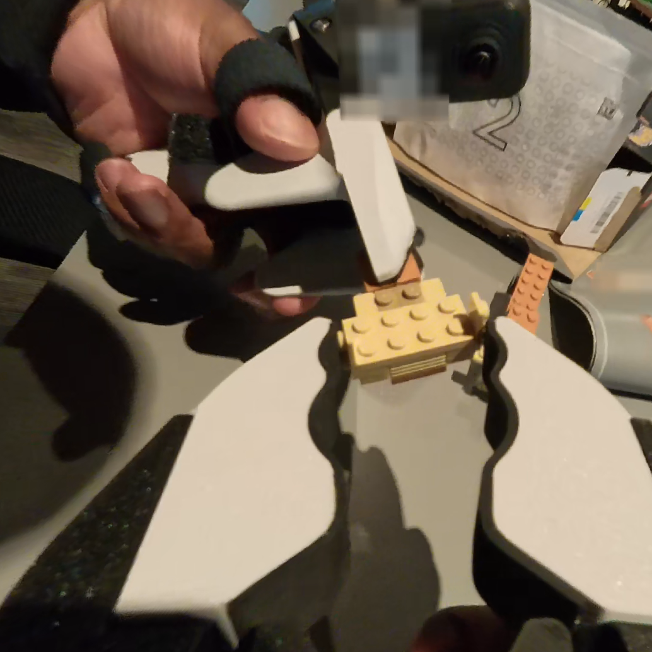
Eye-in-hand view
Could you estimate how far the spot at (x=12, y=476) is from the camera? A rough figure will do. The depth is 19cm.
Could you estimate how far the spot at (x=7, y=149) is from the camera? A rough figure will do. The depth is 158cm.
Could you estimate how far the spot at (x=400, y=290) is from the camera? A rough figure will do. The depth is 14cm.
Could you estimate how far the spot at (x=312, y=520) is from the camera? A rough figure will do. The depth is 7cm.
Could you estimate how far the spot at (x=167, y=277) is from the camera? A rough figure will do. The depth is 27cm.
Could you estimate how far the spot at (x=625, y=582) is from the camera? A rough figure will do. The depth is 6cm.
